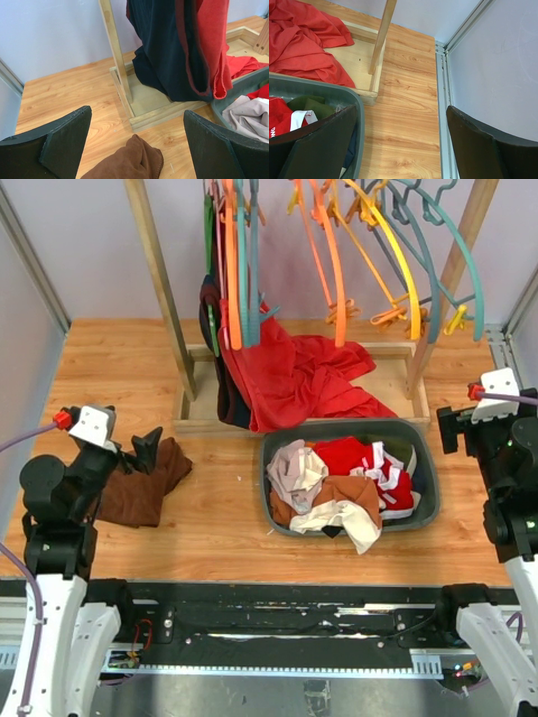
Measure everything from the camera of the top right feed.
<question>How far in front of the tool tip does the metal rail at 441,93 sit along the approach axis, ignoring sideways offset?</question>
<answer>28cm.</answer>
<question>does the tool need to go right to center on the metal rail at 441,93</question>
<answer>Yes.</answer>
